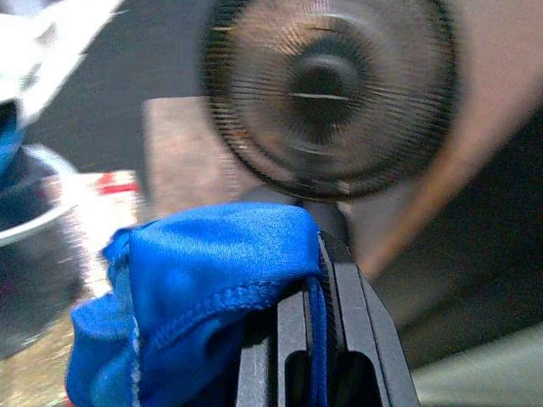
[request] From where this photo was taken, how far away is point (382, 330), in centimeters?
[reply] Around 7.0 cm
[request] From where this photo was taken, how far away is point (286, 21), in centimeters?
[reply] Around 41.9 cm
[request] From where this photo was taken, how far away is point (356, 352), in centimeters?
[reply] Around 6.4 cm
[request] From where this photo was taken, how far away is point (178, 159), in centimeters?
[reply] Around 96.6 cm
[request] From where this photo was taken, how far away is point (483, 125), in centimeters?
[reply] Around 40.6 cm
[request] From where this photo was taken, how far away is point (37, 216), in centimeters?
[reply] Around 37.3 cm
